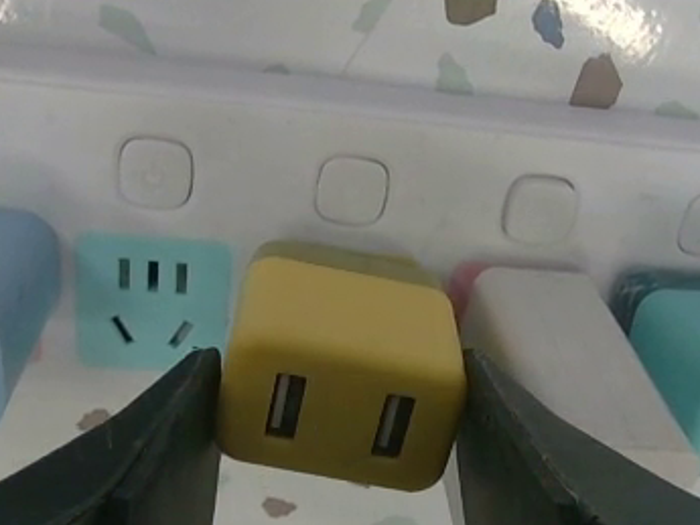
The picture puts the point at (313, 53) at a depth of 18.9 centimeters.
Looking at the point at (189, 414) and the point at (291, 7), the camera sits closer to the point at (189, 414).
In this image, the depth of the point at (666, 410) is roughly 14.0 centimeters.
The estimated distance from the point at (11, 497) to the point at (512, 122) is 12.6 centimeters.
